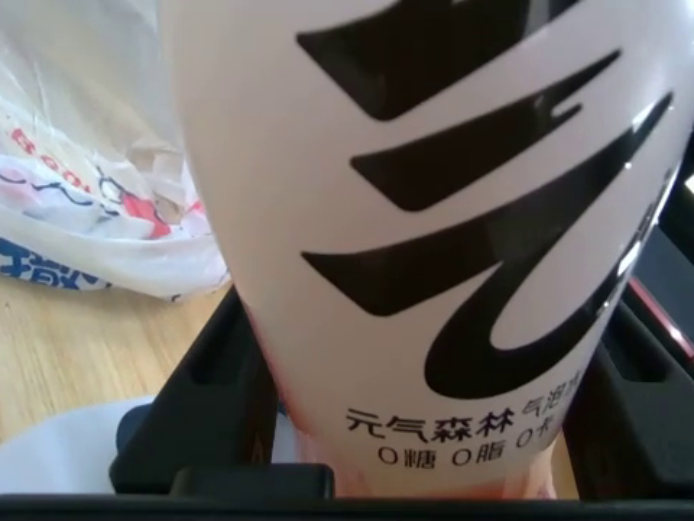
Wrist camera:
front-most of point (x=106, y=65), point (x=177, y=268) = point (x=177, y=268)
point (x=168, y=452) camera range = 68 millimeters
point (x=194, y=400) camera range = 77 millimeters
depth reading for point (x=568, y=311) = 63 millimeters
camera depth of point (x=619, y=394) = 72 millimeters
point (x=639, y=426) camera distance = 67 millimeters
